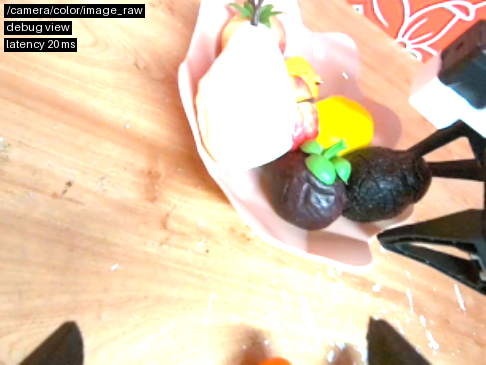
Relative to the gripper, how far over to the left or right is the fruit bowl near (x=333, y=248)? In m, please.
0.086 m right

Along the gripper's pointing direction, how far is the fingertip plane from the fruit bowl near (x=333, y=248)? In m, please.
around 0.128 m

